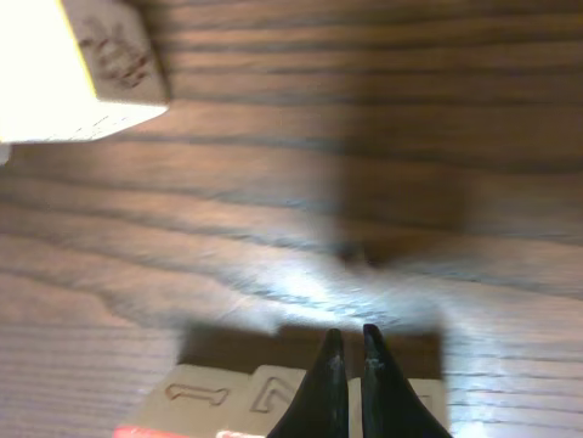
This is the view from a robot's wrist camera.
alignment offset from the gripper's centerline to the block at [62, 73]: 2.4 inches left, 2.5 inches up
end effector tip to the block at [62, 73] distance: 3.6 inches
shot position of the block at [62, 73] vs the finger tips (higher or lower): higher
